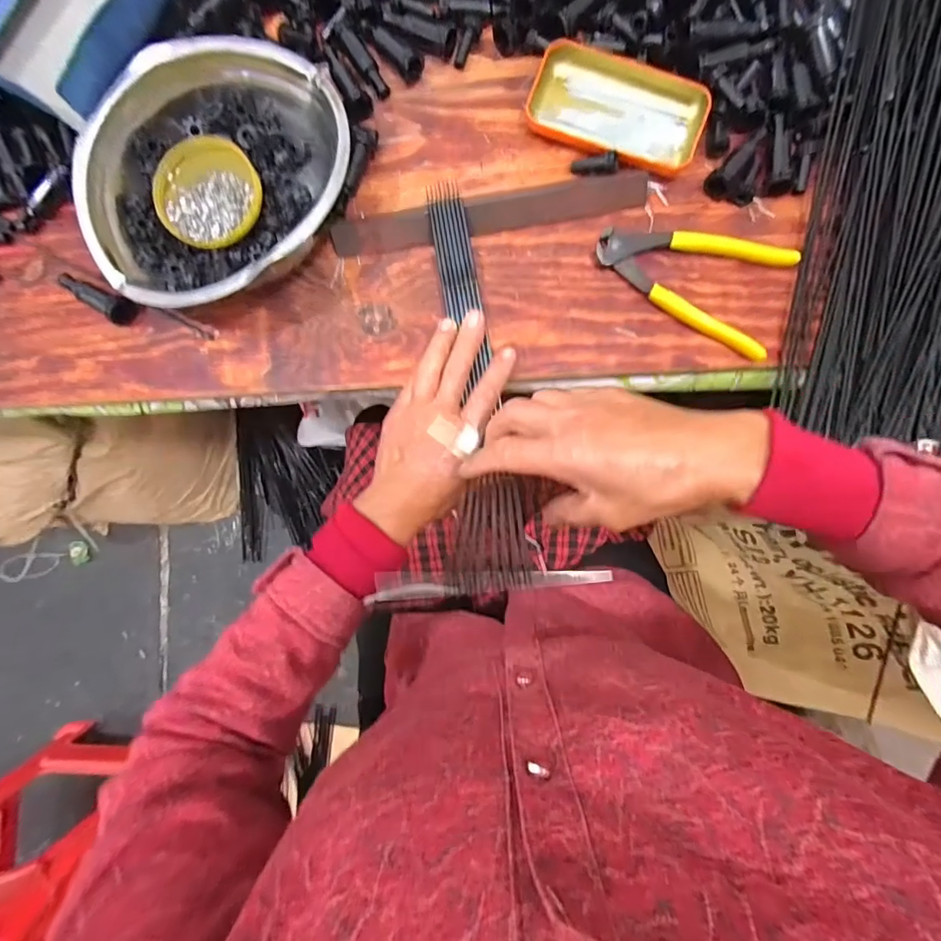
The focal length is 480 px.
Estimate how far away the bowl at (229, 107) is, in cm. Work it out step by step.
Endpoints: (71, 172), (348, 172)
Actual span ≈ 22.1 cm
Span in pixels = 348 − 71 = 277 px
Depth = focal length × actual span / span in pixels = 480 × 22.1 / 277 = 38.3 cm
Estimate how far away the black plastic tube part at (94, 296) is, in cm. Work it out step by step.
Endpoints: (59, 275), (135, 320)
Actual span ≈ 7.4 cm
Span in pixels = √((135 − 59)² + (320 − 275)²) = 88 px
Depth = focal length × actual span / span in pixels = 480 × 7.4 / 88 = 40.4 cm
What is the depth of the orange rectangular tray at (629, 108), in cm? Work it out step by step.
Endpoints: (532, 81), (702, 134)
Actual span ≈ 15.1 cm
Span in pixels = √((702 − 532)² + (134 − 81)²) = 178 px
Depth = focal length × actual span / span in pixels = 480 × 15.1 / 178 = 40.7 cm
